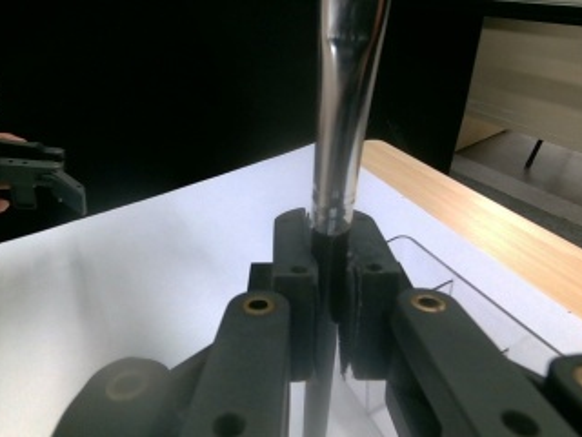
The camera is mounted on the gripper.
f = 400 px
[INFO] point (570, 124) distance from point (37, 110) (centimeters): 149
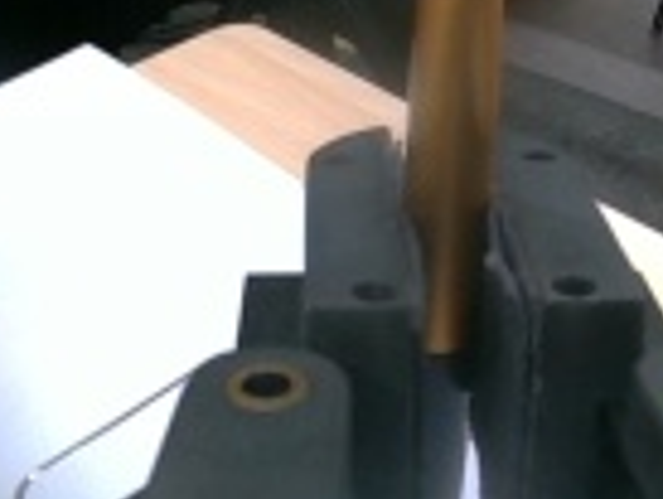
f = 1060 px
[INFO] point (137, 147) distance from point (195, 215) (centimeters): 6
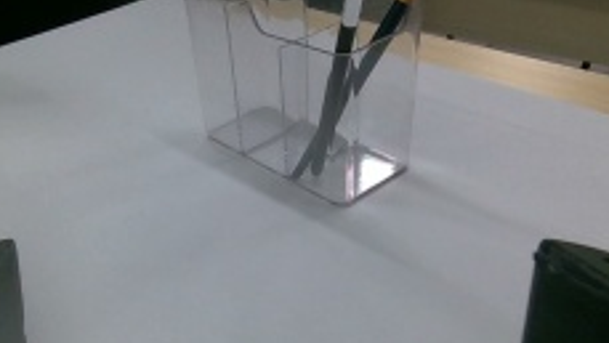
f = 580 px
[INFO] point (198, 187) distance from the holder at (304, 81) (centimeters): 9
